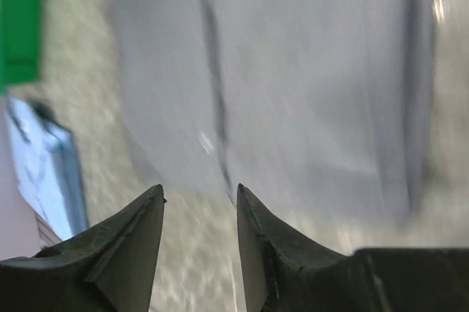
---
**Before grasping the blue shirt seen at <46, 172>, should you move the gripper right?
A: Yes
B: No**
B

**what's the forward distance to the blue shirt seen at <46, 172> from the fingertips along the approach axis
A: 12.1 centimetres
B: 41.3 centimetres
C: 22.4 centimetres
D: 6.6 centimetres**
C

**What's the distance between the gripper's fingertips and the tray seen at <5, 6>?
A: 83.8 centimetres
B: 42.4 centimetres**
B

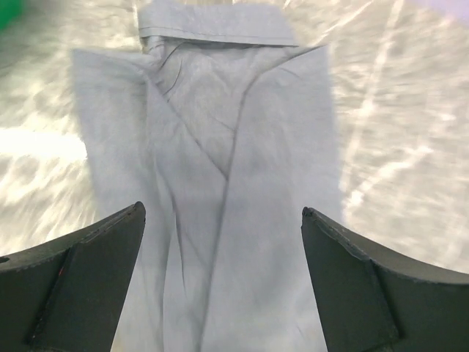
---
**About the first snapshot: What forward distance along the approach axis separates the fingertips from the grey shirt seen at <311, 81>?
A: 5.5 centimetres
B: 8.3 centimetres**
B

